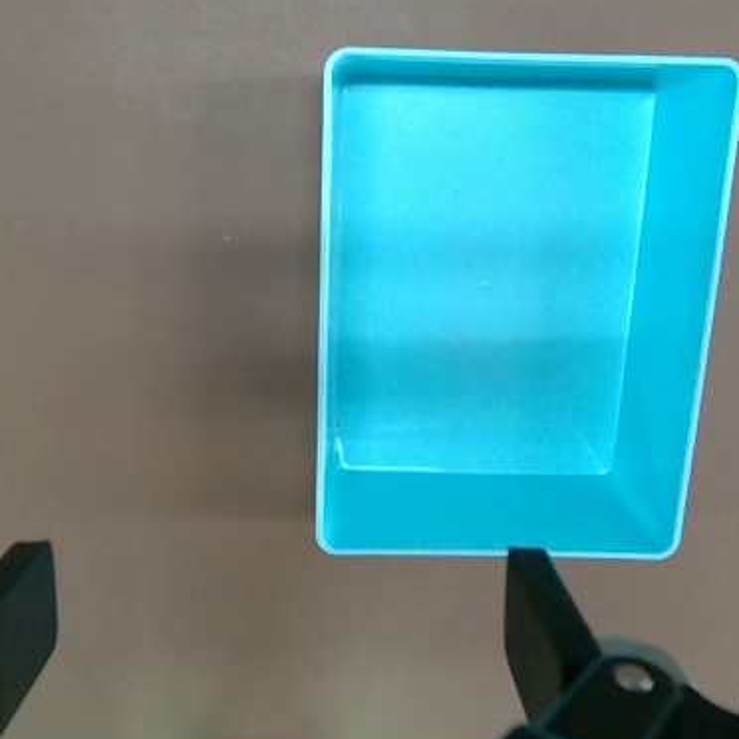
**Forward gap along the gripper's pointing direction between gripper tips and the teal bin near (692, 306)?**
about 31.8 centimeters

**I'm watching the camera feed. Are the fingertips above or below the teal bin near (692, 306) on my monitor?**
below

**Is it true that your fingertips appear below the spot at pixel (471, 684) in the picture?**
no

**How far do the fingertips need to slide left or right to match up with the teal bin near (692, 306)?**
right by 23.6 centimeters

